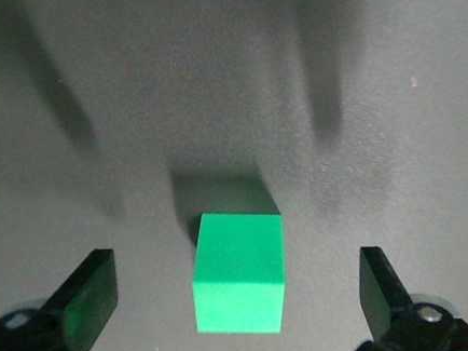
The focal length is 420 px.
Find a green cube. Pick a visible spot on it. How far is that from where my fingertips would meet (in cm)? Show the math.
Where the fingertips would meet: pixel (239, 275), depth ≈ 16.4 cm
Green cube: pixel (238, 279), depth ≈ 15.7 cm
Ahead = object depth - fingertip depth = 15.7 - 16.4 = -0.7 cm
Right of the fingertips ≈ 0.0 cm
Down from the fingertips ≈ -0.1 cm
Straight-line distance = √(ahead² + right² + down²) = √((-0.7)² + 0.0² + (-0.1)²) = 0.7 cm
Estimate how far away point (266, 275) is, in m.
0.158
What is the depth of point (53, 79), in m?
0.140
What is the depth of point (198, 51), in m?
0.134
